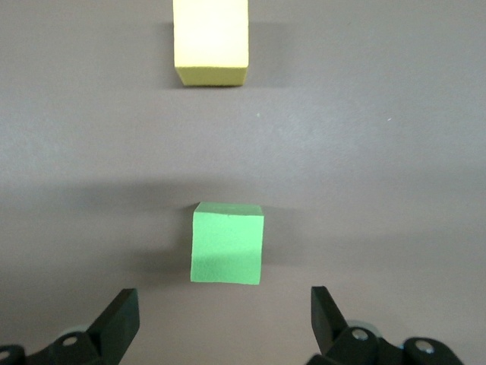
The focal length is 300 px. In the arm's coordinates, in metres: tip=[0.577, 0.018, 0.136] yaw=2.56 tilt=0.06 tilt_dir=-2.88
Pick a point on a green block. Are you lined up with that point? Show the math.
Green block: at (228, 242)
Spot straight below the gripper: (227, 245)
Offset right in the picture ≈ 0.002 m
Offset up in the picture ≈ 0.002 m
Picture right, in the arm's axes = (cos(yaw), sin(yaw)) = (cos(2.56), sin(2.56)) = (-0.836, 0.549)
Picture up, in the arm's axes = (-sin(yaw), cos(yaw)) = (-0.549, -0.836)
Move = offset right · picture right + offset up · picture up = 0.002 · (-0.836, 0.549) + 0.002 · (-0.549, -0.836) = (-0.003, -0.001) m
Target = tip + move = (0.577, 0.018) + (-0.003, -0.001) = (0.574, 0.017) m
Distance to move = √((-0.003)² + (-0.001)²) = 0.003 m
Lined up (within 0.02 m)? 0.003 < 0.02, so yes
